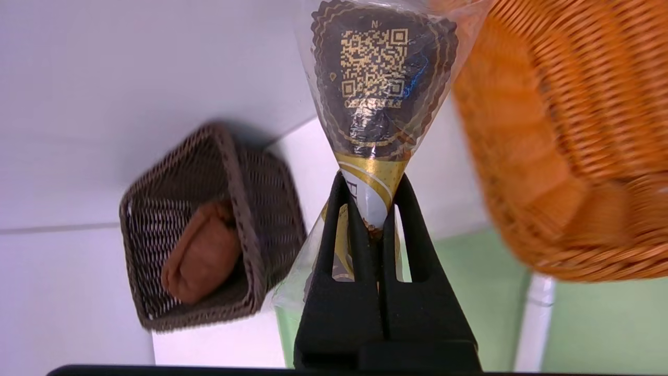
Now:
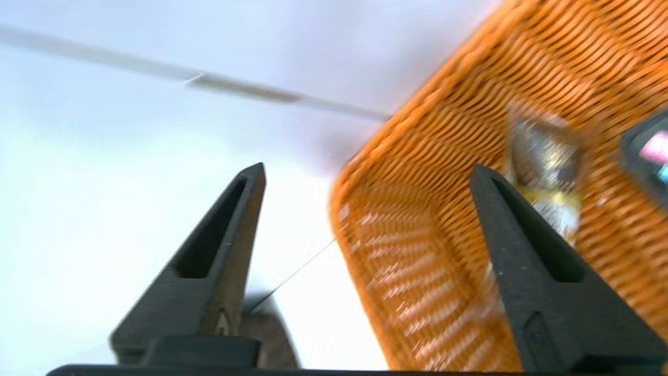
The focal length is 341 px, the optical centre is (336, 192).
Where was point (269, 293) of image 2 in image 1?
[274, 139]
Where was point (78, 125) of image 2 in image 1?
out of view
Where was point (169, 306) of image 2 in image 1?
on the gripper
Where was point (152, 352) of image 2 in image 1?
on the gripper
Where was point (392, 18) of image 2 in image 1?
out of view
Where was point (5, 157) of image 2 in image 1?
out of view
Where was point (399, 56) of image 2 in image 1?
out of view
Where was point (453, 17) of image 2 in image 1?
out of view
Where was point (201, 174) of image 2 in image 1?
out of view
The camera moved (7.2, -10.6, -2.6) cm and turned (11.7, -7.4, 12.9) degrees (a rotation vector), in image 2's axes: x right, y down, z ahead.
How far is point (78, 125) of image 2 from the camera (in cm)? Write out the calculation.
Match in image 1: out of view, so can't triangulate
Estimated depth ≈ 13.1 cm
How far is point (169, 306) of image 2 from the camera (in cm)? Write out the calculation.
Match in image 1: it moves with the camera, so can't triangulate
Estimated depth ≈ 7.2 cm
